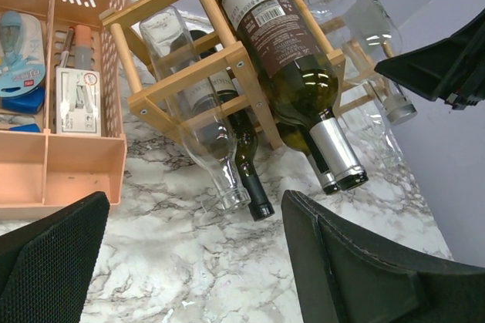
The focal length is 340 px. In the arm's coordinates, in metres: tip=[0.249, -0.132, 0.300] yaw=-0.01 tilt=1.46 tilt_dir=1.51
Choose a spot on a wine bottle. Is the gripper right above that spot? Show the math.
Wine bottle: pixel (261, 207)
Going straight down, the gripper lands at: (90, 302)
Error right in the picture ≈ 0.175 m
Error up in the picture ≈ 0.112 m
Picture right, in the arm's axes = (cos(yaw), sin(yaw)) = (cos(-0.01), sin(-0.01)) = (1.000, -0.010)
Picture up, in the arm's axes = (-sin(yaw), cos(yaw)) = (0.010, 1.000)
Move = error right * picture right + error up * picture up = 0.175 * (1.000, -0.010) + 0.112 * (0.010, 1.000) = (0.176, 0.110) m
Target = tip + move = (0.249, -0.132) + (0.176, 0.110) = (0.425, -0.022) m
Length of the move = sqrt(0.176^2 + 0.110^2) = 0.208 m
Lined up (within 0.02 m)? 0.208 >= 0.02, so no
